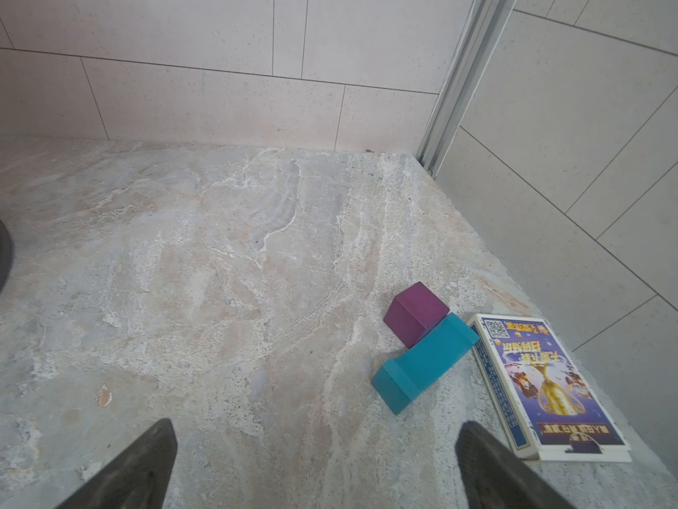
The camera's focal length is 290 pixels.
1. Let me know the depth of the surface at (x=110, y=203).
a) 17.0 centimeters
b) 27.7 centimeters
b
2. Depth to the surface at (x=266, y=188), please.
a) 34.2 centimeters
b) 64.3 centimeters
a
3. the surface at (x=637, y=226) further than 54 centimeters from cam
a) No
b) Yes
a
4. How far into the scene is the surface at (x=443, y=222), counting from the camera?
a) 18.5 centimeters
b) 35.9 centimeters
b
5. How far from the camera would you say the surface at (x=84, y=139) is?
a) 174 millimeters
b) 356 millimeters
b
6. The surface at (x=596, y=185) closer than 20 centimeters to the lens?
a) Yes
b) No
b
